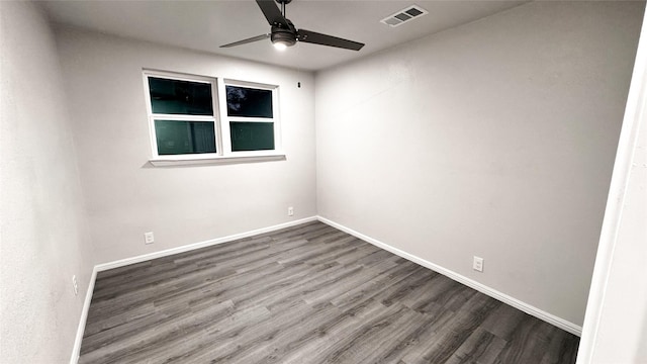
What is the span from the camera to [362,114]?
3.55 m

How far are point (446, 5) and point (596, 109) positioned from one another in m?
1.28

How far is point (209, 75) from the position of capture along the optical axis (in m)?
3.31

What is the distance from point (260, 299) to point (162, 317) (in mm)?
790

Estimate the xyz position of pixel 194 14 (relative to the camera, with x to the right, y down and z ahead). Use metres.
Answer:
(-1.07, -1.39, 2.23)

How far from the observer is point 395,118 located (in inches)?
123

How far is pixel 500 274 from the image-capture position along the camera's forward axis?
94.7 inches

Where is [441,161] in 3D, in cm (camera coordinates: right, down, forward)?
(120, -21, 274)

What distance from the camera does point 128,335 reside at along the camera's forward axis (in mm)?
2020

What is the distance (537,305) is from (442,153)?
151cm

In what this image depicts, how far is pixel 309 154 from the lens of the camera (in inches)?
173

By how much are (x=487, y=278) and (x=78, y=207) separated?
3.86 m

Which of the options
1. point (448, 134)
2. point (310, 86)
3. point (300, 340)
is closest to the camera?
point (300, 340)

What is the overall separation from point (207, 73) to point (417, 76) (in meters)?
2.45

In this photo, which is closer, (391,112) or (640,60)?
(640,60)

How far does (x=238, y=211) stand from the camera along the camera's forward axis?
3.78 meters

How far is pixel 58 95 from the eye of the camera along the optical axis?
2273mm

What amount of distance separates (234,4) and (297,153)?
2388 mm

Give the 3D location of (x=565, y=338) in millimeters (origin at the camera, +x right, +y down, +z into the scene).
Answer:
(1772, 1143, 1971)

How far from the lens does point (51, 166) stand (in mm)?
1828

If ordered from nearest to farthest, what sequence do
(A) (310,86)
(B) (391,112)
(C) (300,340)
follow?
(C) (300,340)
(B) (391,112)
(A) (310,86)

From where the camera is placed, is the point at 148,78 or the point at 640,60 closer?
the point at 640,60

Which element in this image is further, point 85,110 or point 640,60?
point 85,110
